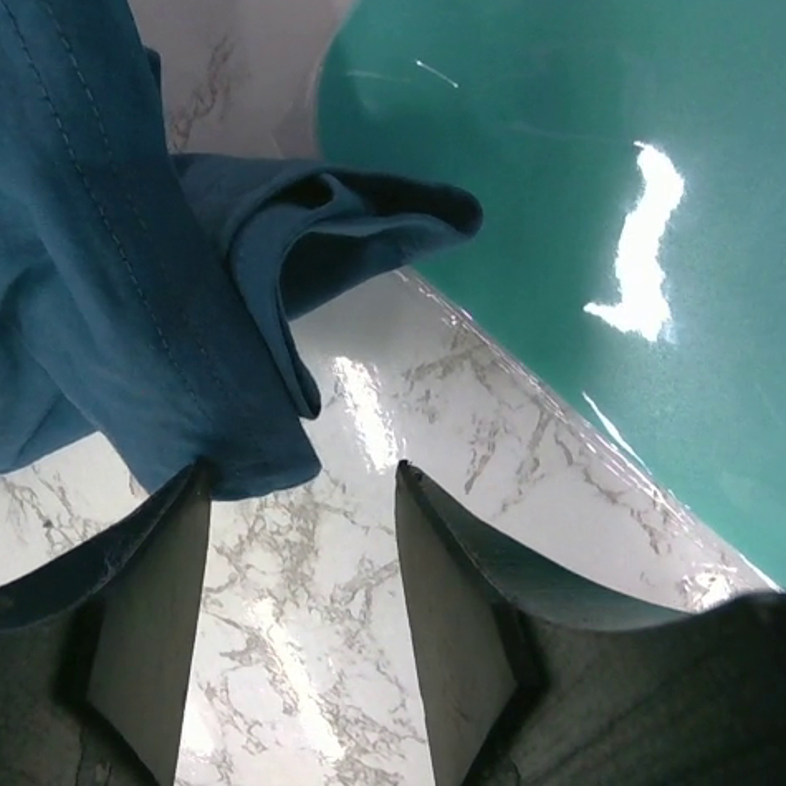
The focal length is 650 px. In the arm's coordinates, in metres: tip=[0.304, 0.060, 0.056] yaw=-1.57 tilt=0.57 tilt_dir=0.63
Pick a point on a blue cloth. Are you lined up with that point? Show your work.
Blue cloth: at (17, 280)
Where the gripper would land: (356, 404)
Gap right in the image ≈ -0.071 m
Gap up in the image ≈ 0.041 m
Image right, in the arm's axes = (cos(yaw), sin(yaw)) = (cos(-1.57), sin(-1.57)) = (0.001, -1.000)
Image up, in the arm's axes = (-sin(yaw), cos(yaw)) = (1.000, 0.001)
Move = gap right × image right + gap up × image up = -0.071 × (0.001, -1.000) + 0.041 × (1.000, 0.001) = (0.041, 0.071) m
Goal = tip + move = (0.304, 0.060) + (0.041, 0.071) = (0.345, 0.131) m
Distance to move = √(0.041² + 0.071²) = 0.082 m
Lined up (within 0.02 m)? 0.082 ≥ 0.02, so no
